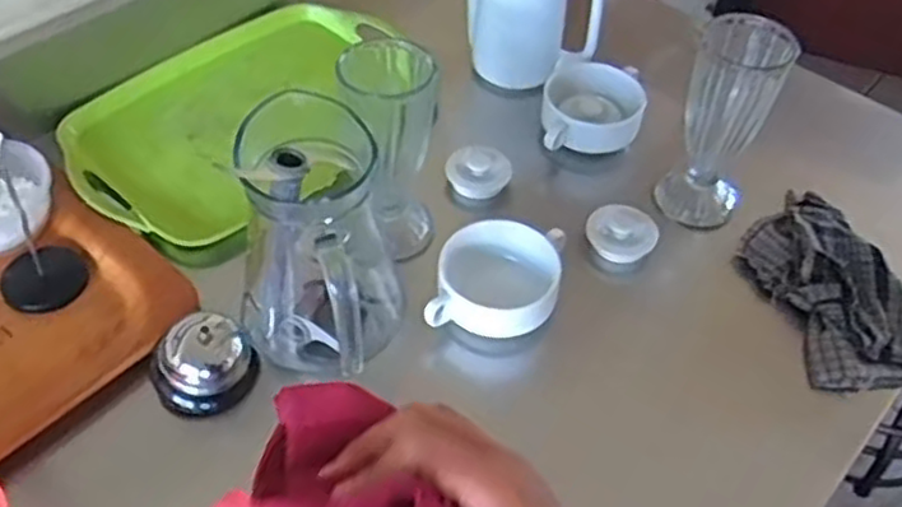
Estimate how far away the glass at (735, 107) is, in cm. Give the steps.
Edge pixels: (763, 16), (676, 222)
Physical size ≈ 21.2 cm
Size in the image = sqrt((763 - 676)^2 + (222 - 16)^2) = 224 px
Focal length ≈ 830 px
Distance from the camera = focal length * physical size / size in the image = 830 * 21.2 / 224 = 78.6 cm
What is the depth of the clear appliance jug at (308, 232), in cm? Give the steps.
Edge pixels: (306, 90), (322, 375)
Physical size ≈ 22.0 cm
Size in the image = sqrt((322 - 306)^2 + (375 - 90)^2) = 285 px
Distance from the camera = focal length * physical size / size in the image = 830 * 22.0 / 285 = 64.1 cm
